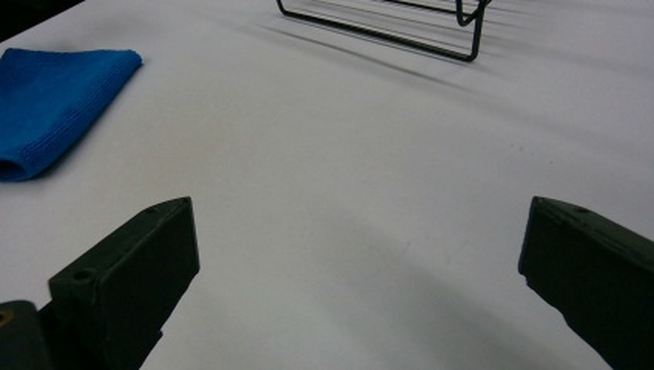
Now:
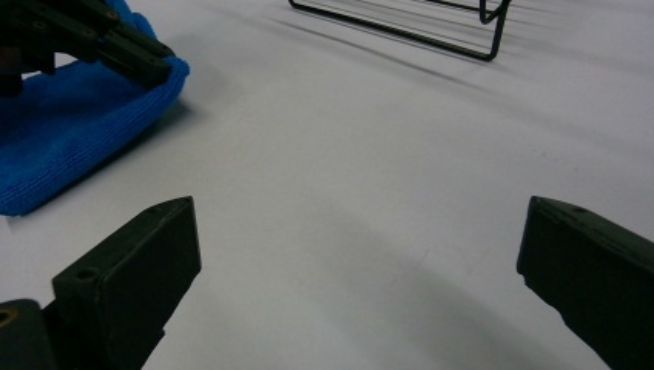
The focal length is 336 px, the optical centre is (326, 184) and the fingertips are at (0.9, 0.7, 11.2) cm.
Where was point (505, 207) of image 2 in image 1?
[486, 200]
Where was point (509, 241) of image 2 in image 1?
[496, 234]
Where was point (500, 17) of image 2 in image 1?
[478, 19]
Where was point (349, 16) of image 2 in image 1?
[336, 21]
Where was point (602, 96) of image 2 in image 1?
[578, 93]
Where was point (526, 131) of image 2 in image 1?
[506, 128]
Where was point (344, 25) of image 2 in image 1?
[331, 30]
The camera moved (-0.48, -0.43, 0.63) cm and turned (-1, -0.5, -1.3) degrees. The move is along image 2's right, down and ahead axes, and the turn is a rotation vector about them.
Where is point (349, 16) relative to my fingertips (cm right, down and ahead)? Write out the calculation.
In image 1: (336, 21)
Lens distortion: small
Corrected for the turn = (336, 21) rotated by (1, 0.5, 1.3) degrees = (343, 14)
Shift in x = 343 - 349 = -6 px, too small to triangulate
Depth by eye ≈ 28.2 cm
Right of the camera = (x - centre x) * depth / focal length = (349 - 326) * 28.2 / 336 = 1.9 cm
Down from the camera = (y - centre y) * depth / focal length = (16 - 184) * 28.2 / 336 = -14.1 cm
From the fingertips = (right, down, depth) - fingertips = (1.9, -14.1, 28.2) - (0.9, 0.7, 11.2) = (1.0, -14.8, 17.0) cm
Would the fingertips close on that exact spot? no
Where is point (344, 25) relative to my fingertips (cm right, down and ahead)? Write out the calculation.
In image 1: (331, 30)
Lens distortion: small
Corrected for the turn = (331, 30) rotated by (1, 0.5, 1.3) degrees = (338, 23)
Shift in x = 338 - 344 = -6 px, too small to triangulate
Depth by eye ≈ 27.9 cm
Right of the camera = (x - centre x) * depth / focal length = (344 - 326) * 27.9 / 336 = 1.5 cm
Down from the camera = (y - centre y) * depth / focal length = (25 - 184) * 27.9 / 336 = -13.2 cm
From the fingertips = (right, down, depth) - fingertips = (1.5, -13.2, 27.9) - (0.9, 0.7, 11.2) = (0.6, -13.9, 16.7) cm
Would the fingertips close on that exact spot? no
